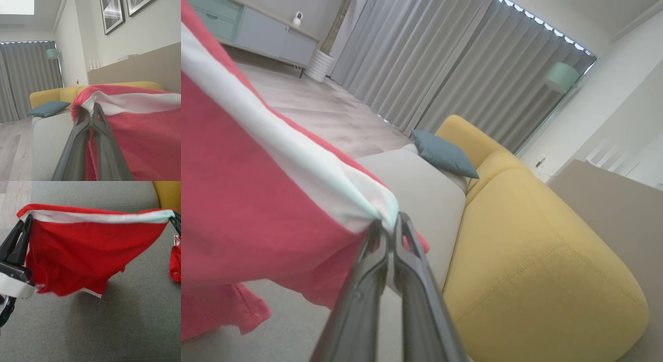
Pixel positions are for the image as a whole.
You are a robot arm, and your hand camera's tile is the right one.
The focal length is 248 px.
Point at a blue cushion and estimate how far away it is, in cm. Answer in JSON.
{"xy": [443, 154], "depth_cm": 174.7}
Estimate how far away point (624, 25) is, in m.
2.483
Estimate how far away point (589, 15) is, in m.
2.757
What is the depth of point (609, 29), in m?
2.702
